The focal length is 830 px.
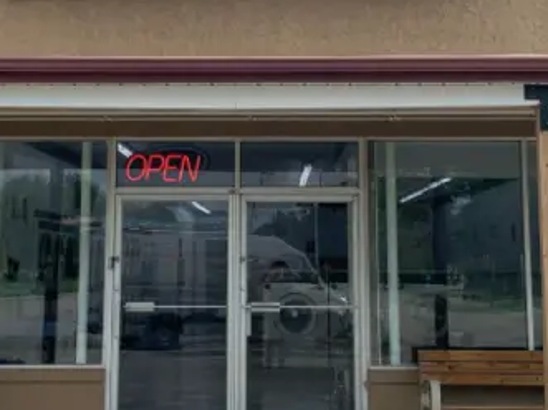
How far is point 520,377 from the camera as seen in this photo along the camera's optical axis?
7.90m

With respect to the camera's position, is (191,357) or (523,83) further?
(191,357)

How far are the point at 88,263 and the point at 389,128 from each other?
10.9 feet

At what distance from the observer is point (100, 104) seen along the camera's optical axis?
6.08m

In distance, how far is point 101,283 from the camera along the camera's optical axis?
825 cm

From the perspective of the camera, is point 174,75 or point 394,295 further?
point 394,295

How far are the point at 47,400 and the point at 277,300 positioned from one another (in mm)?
2478

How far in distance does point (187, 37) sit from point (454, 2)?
2598 mm

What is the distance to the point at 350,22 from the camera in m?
8.12

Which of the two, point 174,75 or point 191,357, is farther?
point 191,357

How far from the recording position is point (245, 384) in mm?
8171

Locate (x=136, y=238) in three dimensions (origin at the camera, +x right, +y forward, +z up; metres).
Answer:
(-1.39, 8.32, -0.34)

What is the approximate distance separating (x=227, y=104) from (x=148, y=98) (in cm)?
59

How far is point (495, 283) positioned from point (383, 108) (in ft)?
9.82

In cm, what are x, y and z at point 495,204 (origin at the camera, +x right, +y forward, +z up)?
(223, 850, 0)

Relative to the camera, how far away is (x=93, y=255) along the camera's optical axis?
8.29 meters

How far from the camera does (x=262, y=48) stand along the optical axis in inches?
317

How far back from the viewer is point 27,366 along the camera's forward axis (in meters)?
8.02

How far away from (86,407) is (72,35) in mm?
3626

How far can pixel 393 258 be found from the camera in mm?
8400

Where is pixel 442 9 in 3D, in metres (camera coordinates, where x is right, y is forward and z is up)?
(1.63, 8.19, 1.89)
